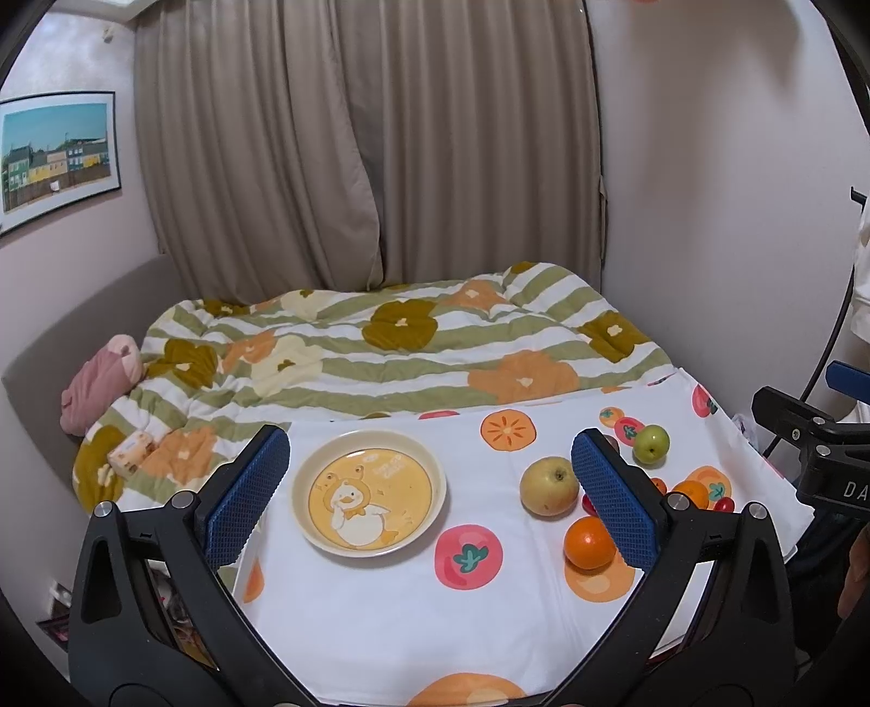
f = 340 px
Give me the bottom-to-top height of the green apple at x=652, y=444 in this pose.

4.9 centimeters.

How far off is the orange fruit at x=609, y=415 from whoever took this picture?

46.3 centimeters.

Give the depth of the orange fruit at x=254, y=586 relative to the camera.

25.8 centimeters.

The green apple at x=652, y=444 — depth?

35.4 centimeters.

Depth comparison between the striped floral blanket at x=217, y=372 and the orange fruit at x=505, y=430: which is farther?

The striped floral blanket.

